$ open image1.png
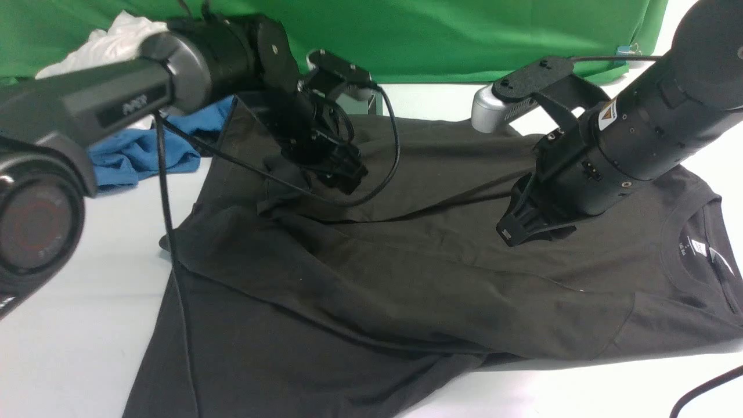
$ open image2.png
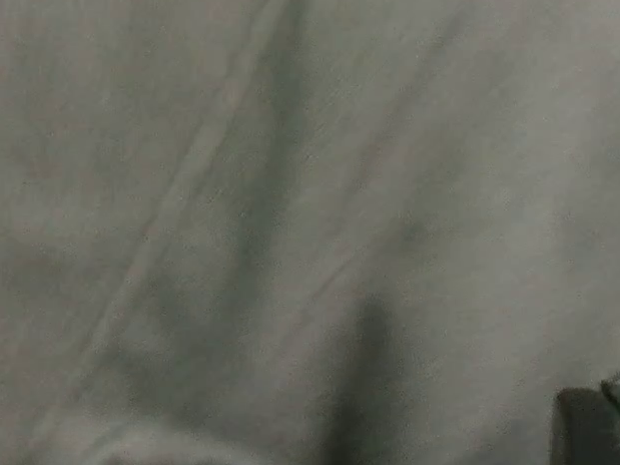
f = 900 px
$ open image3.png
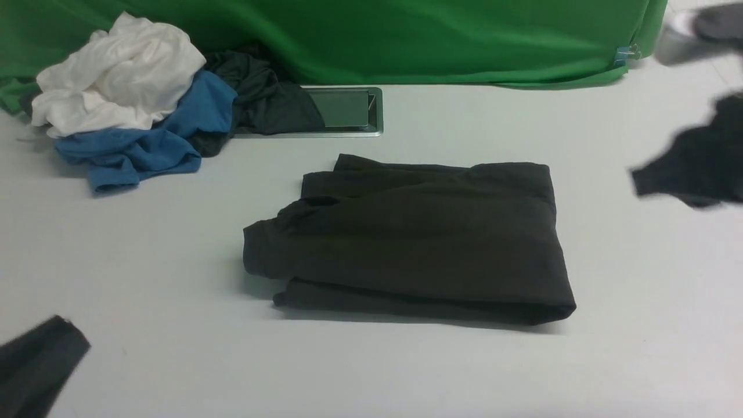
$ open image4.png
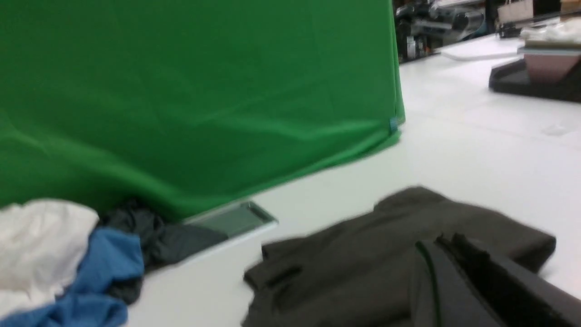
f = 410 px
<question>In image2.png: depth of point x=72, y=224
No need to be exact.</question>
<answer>approximately 0.16 metres</answer>
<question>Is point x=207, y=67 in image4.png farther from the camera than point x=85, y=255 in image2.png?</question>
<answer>yes</answer>
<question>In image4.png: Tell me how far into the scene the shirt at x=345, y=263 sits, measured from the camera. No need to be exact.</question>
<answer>approximately 0.48 metres</answer>
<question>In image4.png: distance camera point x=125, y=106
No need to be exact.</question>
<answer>approximately 0.62 metres</answer>
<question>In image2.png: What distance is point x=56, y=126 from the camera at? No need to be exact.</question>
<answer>approximately 0.16 metres</answer>
